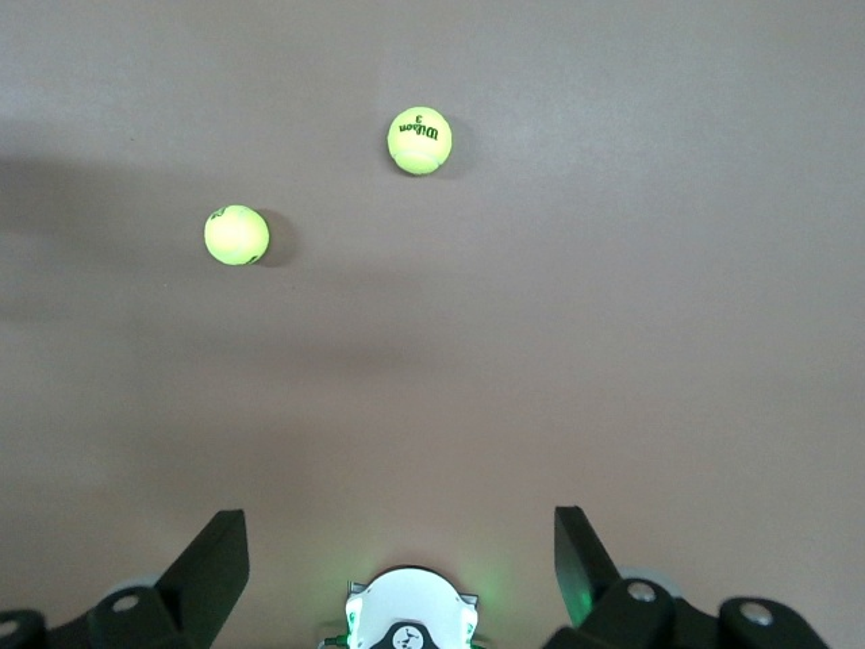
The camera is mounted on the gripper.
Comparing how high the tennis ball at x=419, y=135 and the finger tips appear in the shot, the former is higher.
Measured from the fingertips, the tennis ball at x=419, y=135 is 449mm away.
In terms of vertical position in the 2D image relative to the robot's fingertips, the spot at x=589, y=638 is further down.
